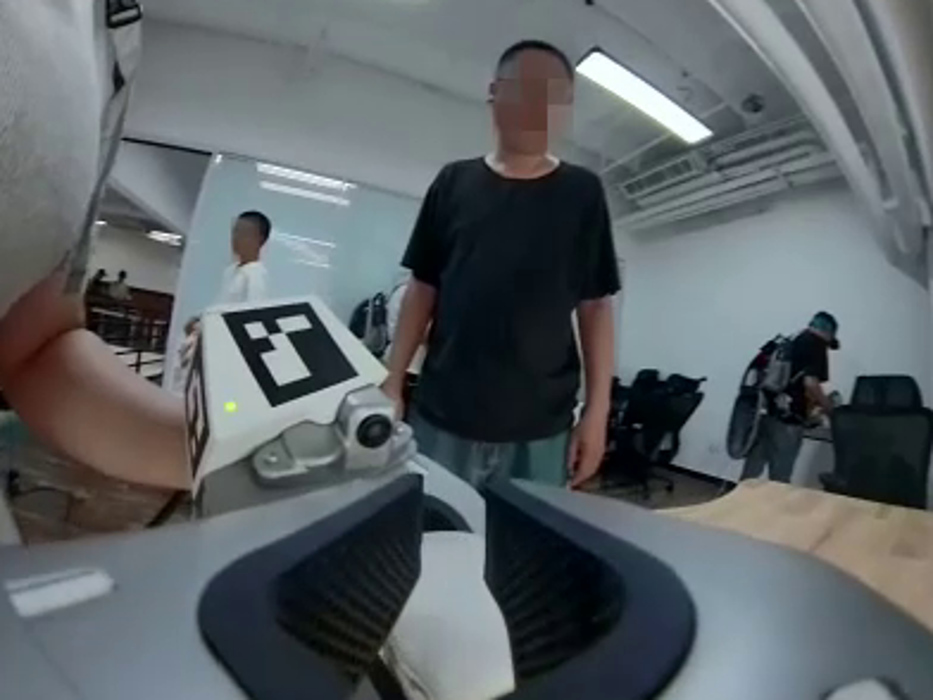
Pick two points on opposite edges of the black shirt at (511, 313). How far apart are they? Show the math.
True span ≈ 57.7 cm
Endpoints: (511, 179), (511, 441)
Span in the image = 441 − 179 = 262 px
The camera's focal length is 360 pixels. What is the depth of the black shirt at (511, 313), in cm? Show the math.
Distance = focal length × true span ÷ span in the image = 360 × 57.7 ÷ 262 = 79.3 cm
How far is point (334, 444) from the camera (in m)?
0.150
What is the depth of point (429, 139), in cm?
325.6
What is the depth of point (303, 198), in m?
2.876
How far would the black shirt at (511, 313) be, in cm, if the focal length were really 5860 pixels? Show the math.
Distance = focal length × true span ÷ span in the image = 5860 × 57.7 ÷ 262 = 1290.5 cm
